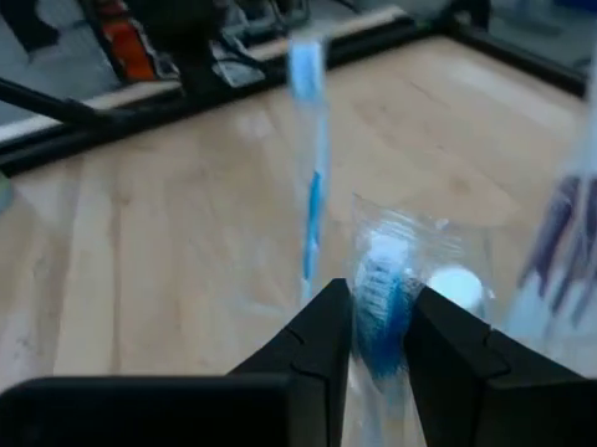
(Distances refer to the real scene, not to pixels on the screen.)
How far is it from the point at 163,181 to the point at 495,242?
0.341 metres

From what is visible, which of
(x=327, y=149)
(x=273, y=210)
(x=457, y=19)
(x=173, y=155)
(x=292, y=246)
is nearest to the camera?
(x=292, y=246)

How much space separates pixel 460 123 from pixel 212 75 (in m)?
0.332

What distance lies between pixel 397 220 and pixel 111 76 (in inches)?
100.29

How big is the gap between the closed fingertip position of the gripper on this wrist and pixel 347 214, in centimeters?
24.4

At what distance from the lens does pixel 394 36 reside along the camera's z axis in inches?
22.97

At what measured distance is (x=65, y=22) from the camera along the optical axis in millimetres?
2247

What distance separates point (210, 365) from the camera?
0.887 ft

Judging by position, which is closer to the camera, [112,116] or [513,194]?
[513,194]

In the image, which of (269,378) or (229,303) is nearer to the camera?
(269,378)

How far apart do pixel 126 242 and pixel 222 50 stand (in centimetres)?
31.2

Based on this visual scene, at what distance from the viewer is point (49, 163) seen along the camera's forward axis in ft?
1.766

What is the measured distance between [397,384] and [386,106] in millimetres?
425

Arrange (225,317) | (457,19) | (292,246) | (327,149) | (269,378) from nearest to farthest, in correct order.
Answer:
(269,378) → (225,317) → (292,246) → (327,149) → (457,19)

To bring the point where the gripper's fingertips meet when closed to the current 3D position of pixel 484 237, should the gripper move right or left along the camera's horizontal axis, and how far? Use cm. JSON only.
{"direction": "right", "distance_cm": 12.2}

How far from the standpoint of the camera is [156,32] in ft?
1.611

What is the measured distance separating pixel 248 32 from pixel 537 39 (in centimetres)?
177.3

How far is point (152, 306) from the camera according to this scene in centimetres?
32.1

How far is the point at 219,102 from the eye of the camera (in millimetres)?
557

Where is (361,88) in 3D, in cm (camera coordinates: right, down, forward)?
(8.3, -17.6, 51.6)

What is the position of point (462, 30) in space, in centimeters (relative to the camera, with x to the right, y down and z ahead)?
(23.7, -28.0, 55.8)

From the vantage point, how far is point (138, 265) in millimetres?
360

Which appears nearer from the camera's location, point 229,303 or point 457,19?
point 229,303

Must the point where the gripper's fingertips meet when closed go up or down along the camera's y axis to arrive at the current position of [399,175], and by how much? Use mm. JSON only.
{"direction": "up", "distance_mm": 64}

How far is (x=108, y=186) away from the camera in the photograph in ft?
1.534

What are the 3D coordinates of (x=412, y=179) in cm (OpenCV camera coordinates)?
(10.6, -4.1, 36.3)

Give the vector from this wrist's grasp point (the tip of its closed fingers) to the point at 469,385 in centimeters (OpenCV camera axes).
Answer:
(0.6, 0.7, -4.8)
